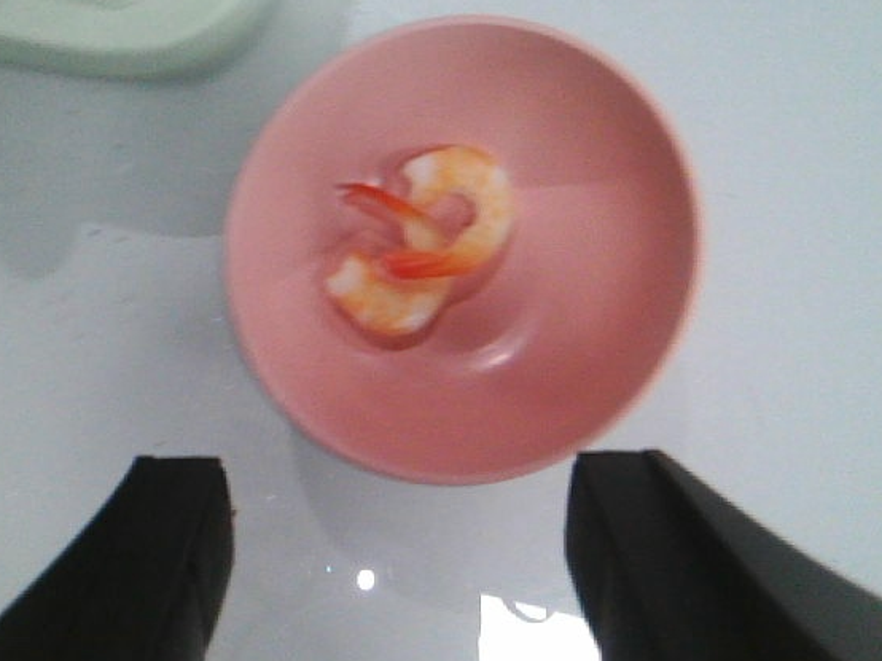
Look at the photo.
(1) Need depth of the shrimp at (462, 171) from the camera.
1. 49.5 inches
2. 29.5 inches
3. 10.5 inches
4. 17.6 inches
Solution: 3
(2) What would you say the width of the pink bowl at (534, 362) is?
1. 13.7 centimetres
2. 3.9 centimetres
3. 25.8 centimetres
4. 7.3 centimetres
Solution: 1
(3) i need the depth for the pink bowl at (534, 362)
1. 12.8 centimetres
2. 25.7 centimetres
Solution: 2
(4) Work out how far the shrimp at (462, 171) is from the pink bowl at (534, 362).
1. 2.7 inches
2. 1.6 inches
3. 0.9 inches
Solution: 1
